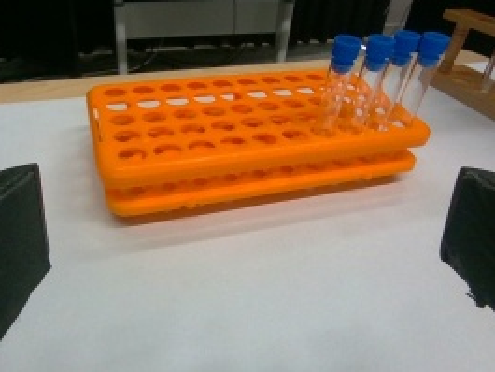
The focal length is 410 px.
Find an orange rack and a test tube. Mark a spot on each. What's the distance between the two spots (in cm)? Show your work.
Orange rack: pixel (204, 141), depth ≈ 27.3 cm
Test tube: pixel (434, 42), depth ≈ 26.2 cm
Gap across the image ≈ 16.3 cm
Depth gap = 27.3 - 26.2 = 1.1 cm
Total distance = sqrt(gap across the image^2 + depth gap^2) = sqrt(16.3^2 + 1.1^2) = 16.3 cm
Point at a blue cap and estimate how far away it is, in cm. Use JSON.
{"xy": [346, 45], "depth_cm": 24.3}
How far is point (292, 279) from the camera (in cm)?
24.0
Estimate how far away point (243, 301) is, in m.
0.23
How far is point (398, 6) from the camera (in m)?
2.67
